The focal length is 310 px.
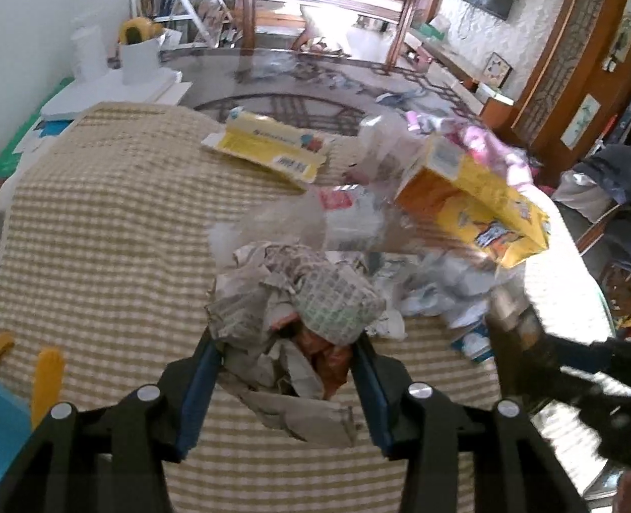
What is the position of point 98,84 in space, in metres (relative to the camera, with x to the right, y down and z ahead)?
(-0.319, -0.261, 0.326)

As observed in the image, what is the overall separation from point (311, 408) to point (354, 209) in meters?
0.172

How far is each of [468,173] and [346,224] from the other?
0.102 metres

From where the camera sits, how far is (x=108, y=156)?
25.8cm

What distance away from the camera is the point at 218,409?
18.7 centimetres

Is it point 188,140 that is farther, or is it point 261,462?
point 188,140

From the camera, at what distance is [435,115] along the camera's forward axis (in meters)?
0.531

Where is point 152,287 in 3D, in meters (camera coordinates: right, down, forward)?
(-0.130, 0.025, 0.224)

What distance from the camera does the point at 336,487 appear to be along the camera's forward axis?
17.2 centimetres

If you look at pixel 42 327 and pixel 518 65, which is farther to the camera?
pixel 518 65

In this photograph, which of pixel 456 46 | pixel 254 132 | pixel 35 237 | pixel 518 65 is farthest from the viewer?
pixel 456 46

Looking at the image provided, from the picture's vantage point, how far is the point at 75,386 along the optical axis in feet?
0.537

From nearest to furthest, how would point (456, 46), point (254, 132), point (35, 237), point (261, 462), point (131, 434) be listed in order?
point (131, 434)
point (261, 462)
point (35, 237)
point (254, 132)
point (456, 46)

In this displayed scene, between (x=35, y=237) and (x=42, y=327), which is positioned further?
(x=35, y=237)

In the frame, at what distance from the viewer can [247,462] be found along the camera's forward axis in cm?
17.1

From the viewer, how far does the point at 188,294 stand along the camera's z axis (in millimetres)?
231

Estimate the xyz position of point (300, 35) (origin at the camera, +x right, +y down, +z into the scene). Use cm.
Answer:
(-2.3, -53.1, 61.0)

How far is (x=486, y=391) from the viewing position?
0.234m

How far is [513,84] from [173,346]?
318.8 centimetres

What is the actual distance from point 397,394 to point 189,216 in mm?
250

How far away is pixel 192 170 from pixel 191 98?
0.199 m

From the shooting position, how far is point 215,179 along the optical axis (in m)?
0.298

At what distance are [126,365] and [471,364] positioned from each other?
11.38 inches
